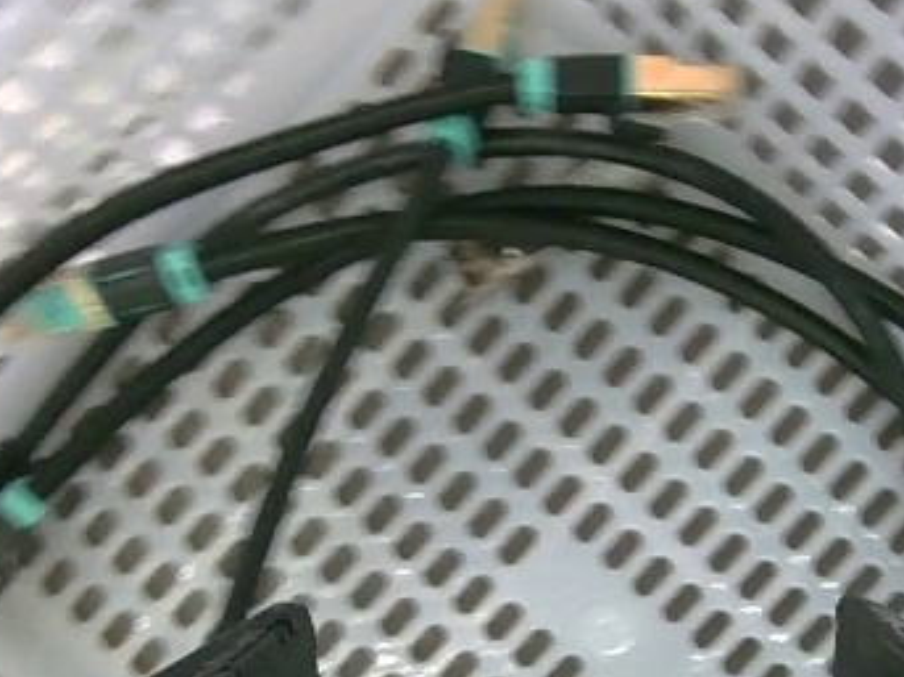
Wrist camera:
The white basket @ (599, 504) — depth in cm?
around 24.5 cm

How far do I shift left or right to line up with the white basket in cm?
0.7 cm right

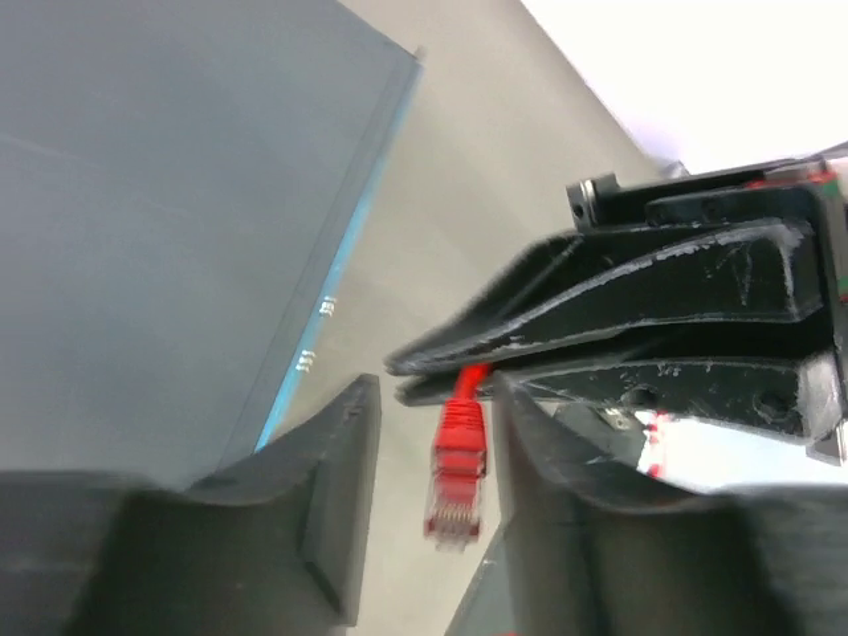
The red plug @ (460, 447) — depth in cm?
around 13.2 cm

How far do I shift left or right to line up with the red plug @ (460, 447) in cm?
0.7 cm right

